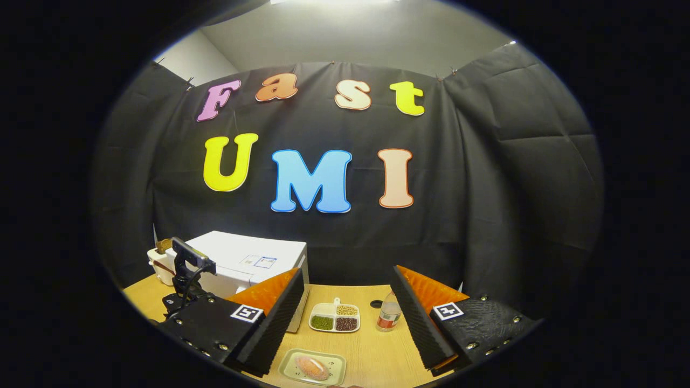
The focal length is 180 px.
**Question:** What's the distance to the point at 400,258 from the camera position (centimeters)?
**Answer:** 73.7 centimeters

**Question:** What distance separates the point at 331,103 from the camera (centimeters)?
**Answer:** 70.3 centimeters

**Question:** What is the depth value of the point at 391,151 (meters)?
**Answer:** 0.732 meters

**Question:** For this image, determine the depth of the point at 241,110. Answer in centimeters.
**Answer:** 64.2 centimeters

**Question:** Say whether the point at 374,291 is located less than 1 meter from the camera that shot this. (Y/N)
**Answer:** Y

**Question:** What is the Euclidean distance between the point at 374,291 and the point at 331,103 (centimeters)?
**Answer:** 95.8 centimeters

